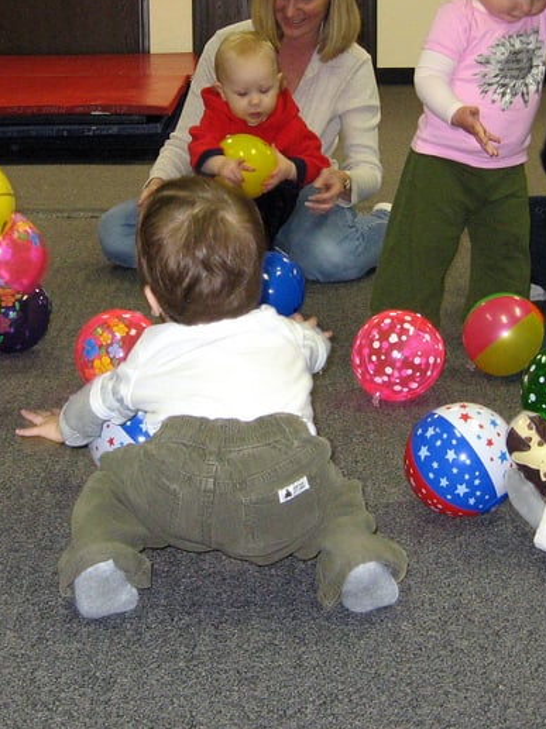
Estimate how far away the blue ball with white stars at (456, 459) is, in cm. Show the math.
Edge pixels: (456, 402), (456, 517)
True size ≈ 18.3 cm
Apparent size = 517 − 402 = 115 px
Focal length ≈ 1240 px
Depth = focal length × true size / apparent size = 1240 × 18.3 / 115 = 197.3 cm
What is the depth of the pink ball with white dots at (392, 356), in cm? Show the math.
Edge pixels: (350, 356), (446, 356)
True size ≈ 19.3 cm
Apparent size = 446 − 350 = 96 px
Depth = focal length × true size / apparent size = 1240 × 19.3 / 96 = 249.3 cm
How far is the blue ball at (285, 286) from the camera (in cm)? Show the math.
Edge pixels: (283, 252), (283, 315)
True size ≈ 15.6 cm
Apparent size = 315 − 252 = 63 px
Depth = focal length × true size / apparent size = 1240 × 15.6 / 63 = 307.0 cm
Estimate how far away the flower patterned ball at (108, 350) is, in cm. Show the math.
Edge pixels: (81, 380), (146, 315)
True size ≈ 18.3 cm
Apparent size = √((146 − 81)² + (380 − 315)²) = 92 px
Depth = focal length × true size / apparent size = 1240 × 18.3 / 92 = 246.7 cm
